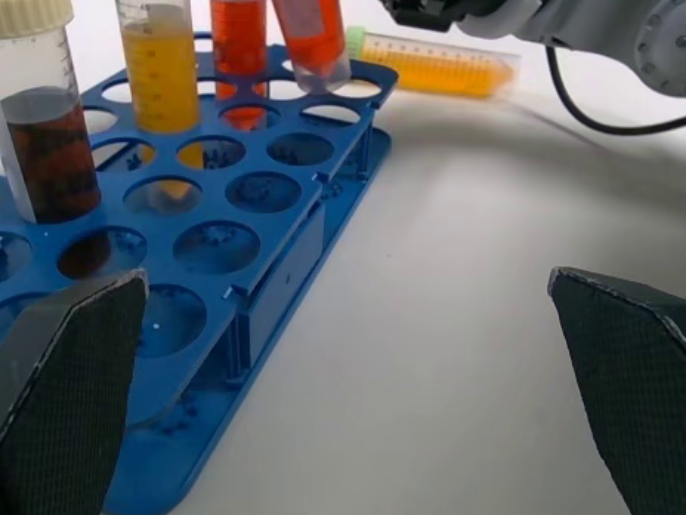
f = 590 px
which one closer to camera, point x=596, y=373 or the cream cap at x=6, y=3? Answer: point x=596, y=373
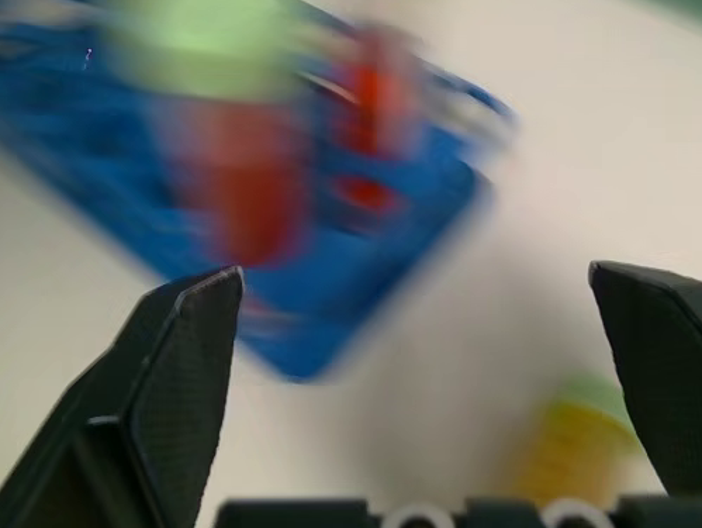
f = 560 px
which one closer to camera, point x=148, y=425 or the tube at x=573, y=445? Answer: point x=148, y=425
